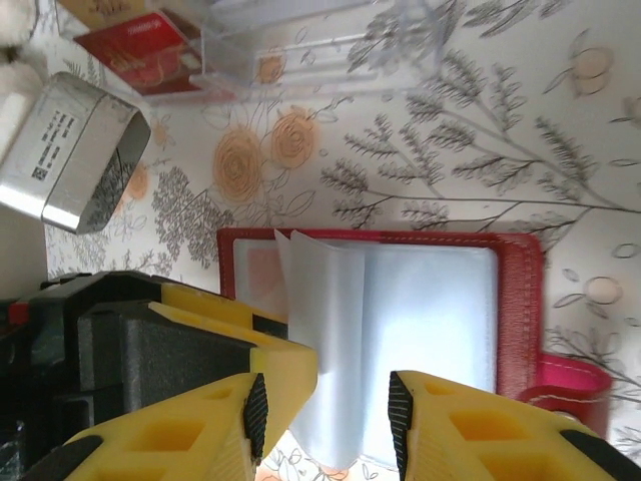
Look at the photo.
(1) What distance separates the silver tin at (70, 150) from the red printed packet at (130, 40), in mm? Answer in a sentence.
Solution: As the crow flies, the silver tin at (70, 150) to the red printed packet at (130, 40) is 110 millimetres.
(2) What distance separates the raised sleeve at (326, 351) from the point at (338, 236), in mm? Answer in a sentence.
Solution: As the crow flies, the raised sleeve at (326, 351) to the point at (338, 236) is 50 millimetres.
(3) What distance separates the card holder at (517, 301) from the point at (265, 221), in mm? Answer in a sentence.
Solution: As the crow flies, the card holder at (517, 301) to the point at (265, 221) is 124 millimetres.
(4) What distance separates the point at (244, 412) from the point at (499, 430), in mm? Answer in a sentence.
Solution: As the crow flies, the point at (244, 412) to the point at (499, 430) is 46 millimetres.
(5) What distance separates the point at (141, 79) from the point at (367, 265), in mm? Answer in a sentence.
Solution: As the crow flies, the point at (141, 79) to the point at (367, 265) is 169 millimetres.
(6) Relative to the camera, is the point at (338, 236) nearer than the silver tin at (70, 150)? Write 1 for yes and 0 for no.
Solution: 0
